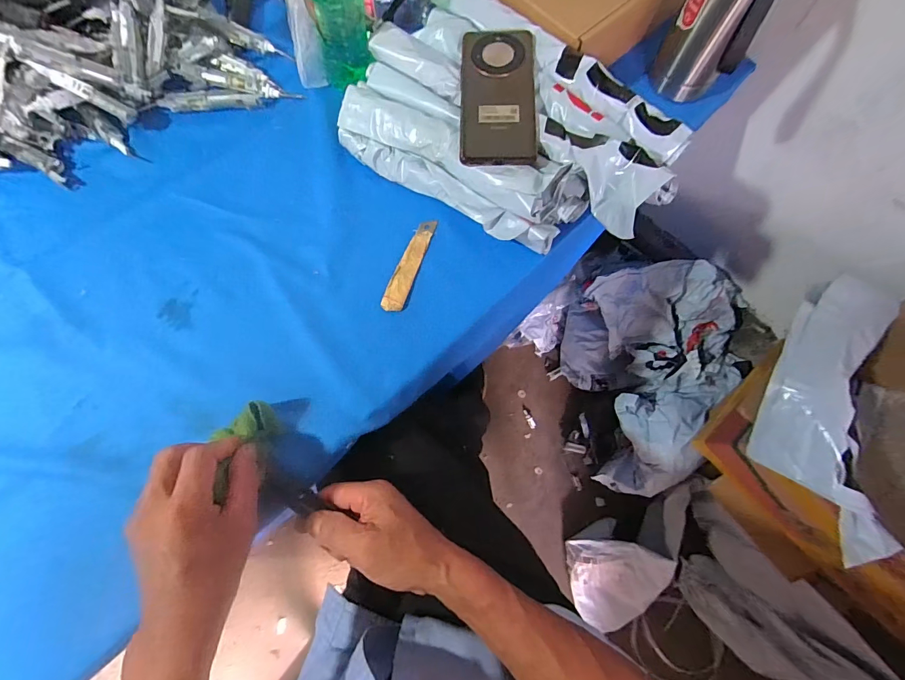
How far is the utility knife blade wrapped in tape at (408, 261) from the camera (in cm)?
43.6
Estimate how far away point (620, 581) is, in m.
0.818
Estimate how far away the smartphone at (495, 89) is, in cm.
41.9
